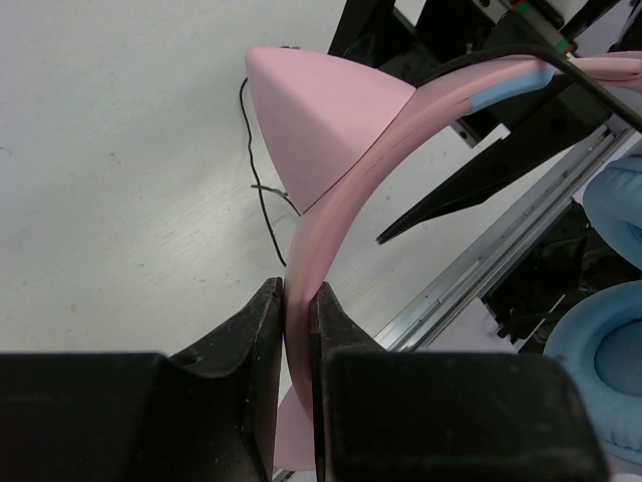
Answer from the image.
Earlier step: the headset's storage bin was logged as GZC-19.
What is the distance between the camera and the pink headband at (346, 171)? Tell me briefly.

Around 10.8 centimetres.

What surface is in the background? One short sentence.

It is a plain, pale grey-white surface.

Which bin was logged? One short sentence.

The logged bin was GZC-19.

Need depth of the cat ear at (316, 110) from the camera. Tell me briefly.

Somewhere near 10.6 centimetres.

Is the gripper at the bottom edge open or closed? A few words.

Closed on the headband

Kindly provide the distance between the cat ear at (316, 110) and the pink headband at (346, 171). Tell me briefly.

About 1.8 centimetres.

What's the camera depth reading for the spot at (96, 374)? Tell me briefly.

About 3.4 centimetres from the camera.

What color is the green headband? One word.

Pink

